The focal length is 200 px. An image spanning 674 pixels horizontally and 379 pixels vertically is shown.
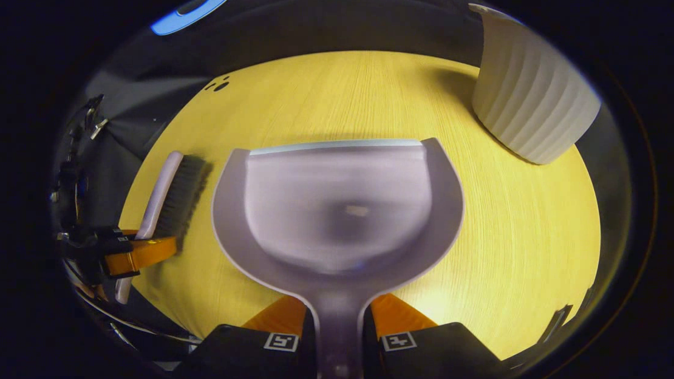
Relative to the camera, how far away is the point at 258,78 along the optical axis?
349 millimetres

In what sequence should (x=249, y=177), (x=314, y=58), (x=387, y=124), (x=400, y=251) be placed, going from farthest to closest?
1. (x=314, y=58)
2. (x=387, y=124)
3. (x=249, y=177)
4. (x=400, y=251)

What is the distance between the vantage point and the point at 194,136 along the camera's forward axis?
0.960 ft

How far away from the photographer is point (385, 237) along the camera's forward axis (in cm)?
14.1

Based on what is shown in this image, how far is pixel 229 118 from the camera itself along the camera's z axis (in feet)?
0.95

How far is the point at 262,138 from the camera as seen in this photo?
0.24 meters

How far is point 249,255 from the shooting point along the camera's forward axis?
12.2 cm

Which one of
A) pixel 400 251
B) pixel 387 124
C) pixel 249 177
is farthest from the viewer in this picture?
pixel 387 124

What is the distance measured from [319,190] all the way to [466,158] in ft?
0.55

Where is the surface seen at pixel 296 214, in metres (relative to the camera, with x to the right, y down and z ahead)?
(-0.033, 0.023, 0.157)

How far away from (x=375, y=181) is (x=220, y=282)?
0.20 metres

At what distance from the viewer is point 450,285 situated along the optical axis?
131mm

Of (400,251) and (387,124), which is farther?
(387,124)

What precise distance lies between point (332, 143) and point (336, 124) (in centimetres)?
7.7

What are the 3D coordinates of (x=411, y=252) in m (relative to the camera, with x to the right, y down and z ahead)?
(0.055, 0.052, 0.129)

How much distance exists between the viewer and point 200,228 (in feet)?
0.65

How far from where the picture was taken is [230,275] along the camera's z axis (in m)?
0.17

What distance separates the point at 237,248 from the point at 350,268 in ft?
0.28

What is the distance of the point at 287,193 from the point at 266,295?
11.4cm

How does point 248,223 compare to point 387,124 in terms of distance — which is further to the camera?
point 387,124

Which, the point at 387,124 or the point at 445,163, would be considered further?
the point at 387,124

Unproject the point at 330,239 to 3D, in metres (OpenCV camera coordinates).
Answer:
(-0.005, 0.043, 0.146)

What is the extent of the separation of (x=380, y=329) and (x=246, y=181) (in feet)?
0.57
